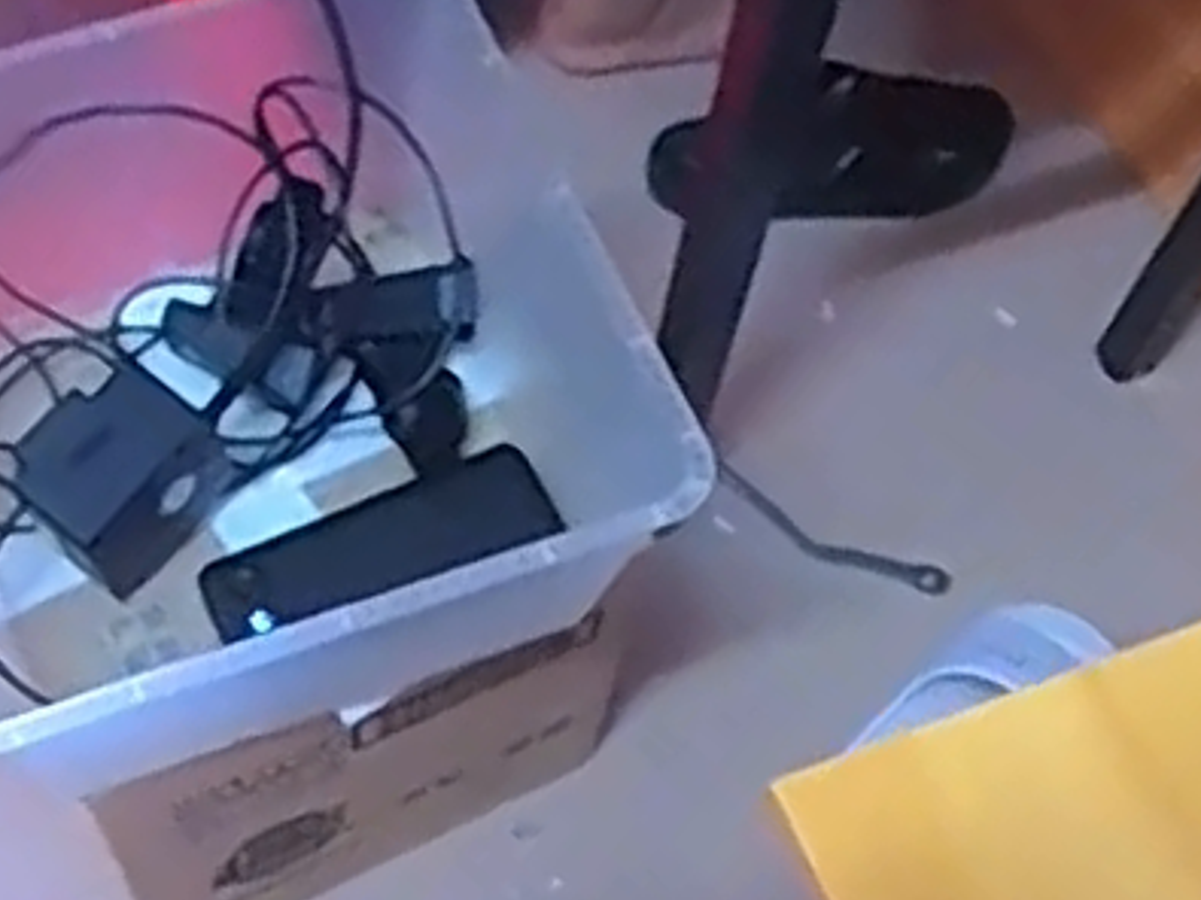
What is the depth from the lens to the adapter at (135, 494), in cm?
75.3
